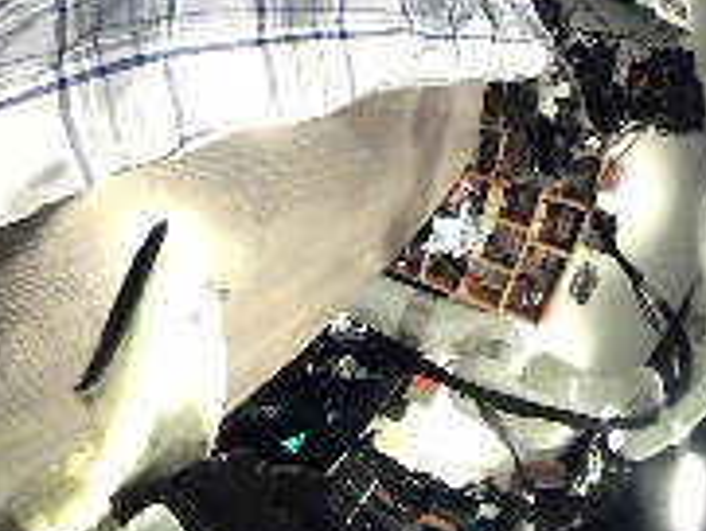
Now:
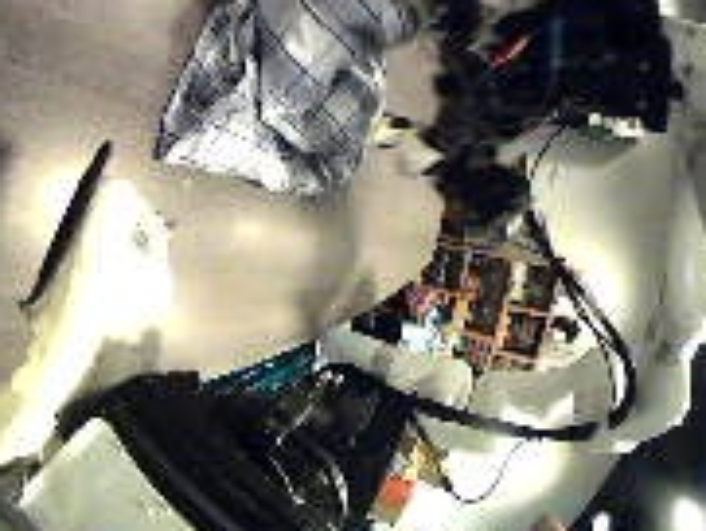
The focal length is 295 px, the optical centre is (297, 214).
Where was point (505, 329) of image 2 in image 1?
[540, 222]
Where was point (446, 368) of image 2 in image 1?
[491, 329]
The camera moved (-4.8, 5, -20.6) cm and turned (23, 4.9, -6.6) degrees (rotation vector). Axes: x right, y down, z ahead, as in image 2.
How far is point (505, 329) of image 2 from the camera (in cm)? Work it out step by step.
In image 1: (540, 222)
Lens distortion: too large to triangulate
Depth by eye ~ 193.7 cm
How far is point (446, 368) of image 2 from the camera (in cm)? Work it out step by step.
In image 1: (491, 329)
Lens distortion: too large to triangulate
Depth by eye ~ 49.6 cm
